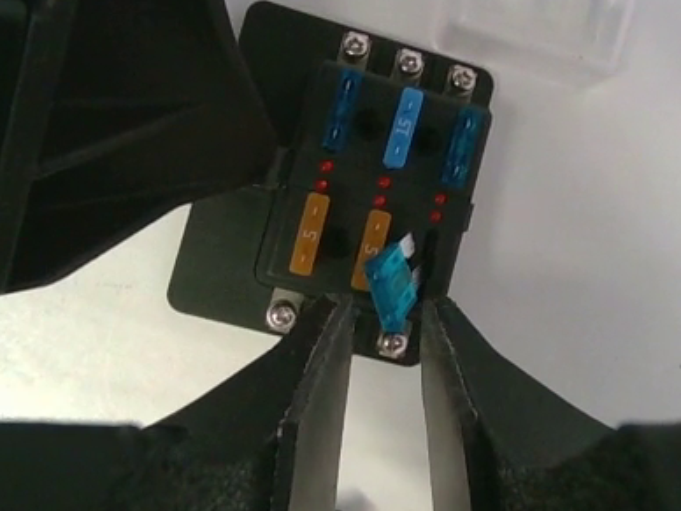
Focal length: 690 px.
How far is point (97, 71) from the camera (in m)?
0.108
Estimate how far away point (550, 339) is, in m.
0.201
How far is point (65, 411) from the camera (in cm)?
17.7
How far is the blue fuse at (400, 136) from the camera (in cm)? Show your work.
Real size ≈ 2.0 cm
Edge pixels: (392, 167), (415, 88)
Size in pixels = √((415 − 392)² + (167 − 88)²) = 82 px
Depth = focal length × real size ÷ size in pixels = 690 × 2.0 ÷ 82 = 16.8 cm
